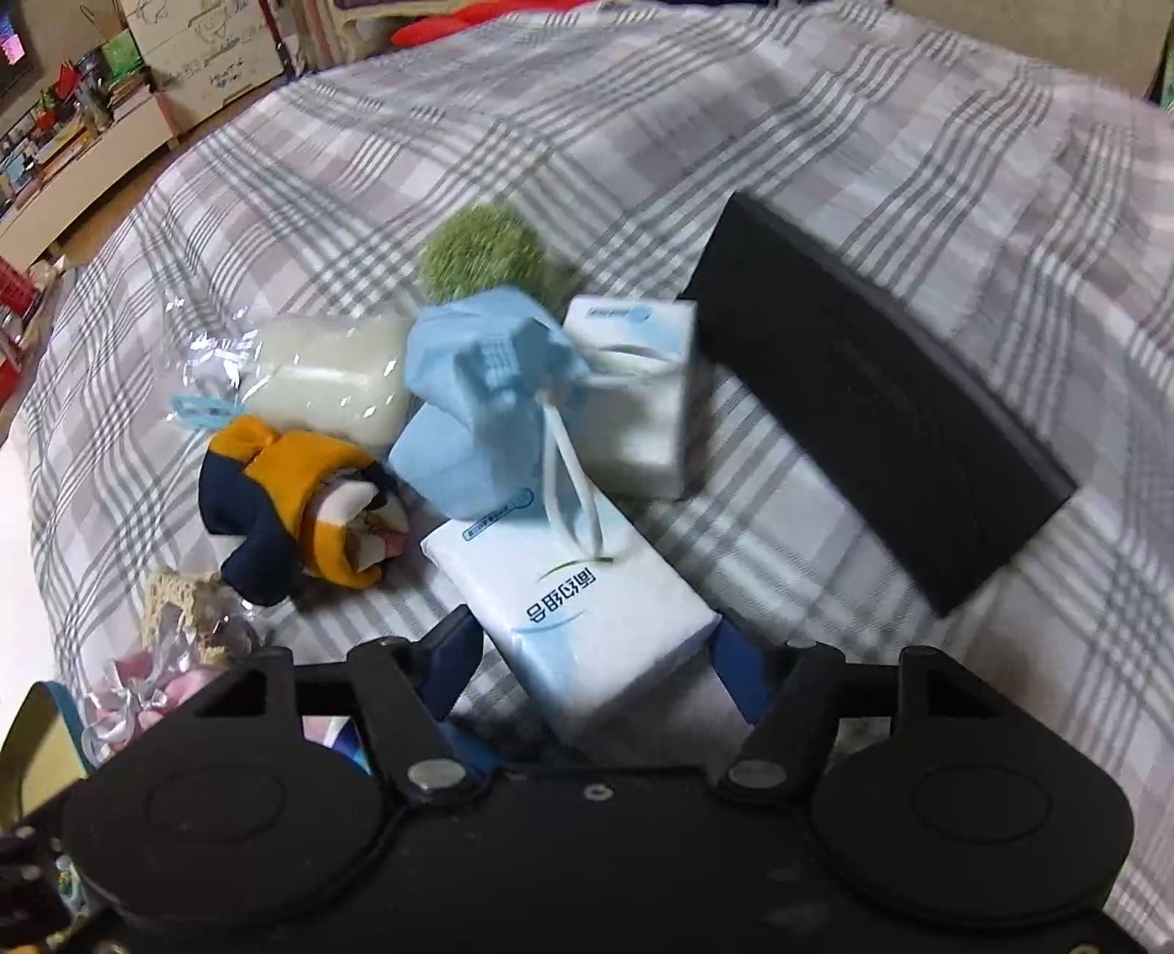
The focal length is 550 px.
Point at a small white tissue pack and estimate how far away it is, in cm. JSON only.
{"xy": [588, 634], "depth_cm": 12.2}
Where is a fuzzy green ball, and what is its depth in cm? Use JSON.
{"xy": [486, 246], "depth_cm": 18.8}
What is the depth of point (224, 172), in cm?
31.9
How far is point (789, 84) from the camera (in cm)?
28.6
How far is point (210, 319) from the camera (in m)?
0.252
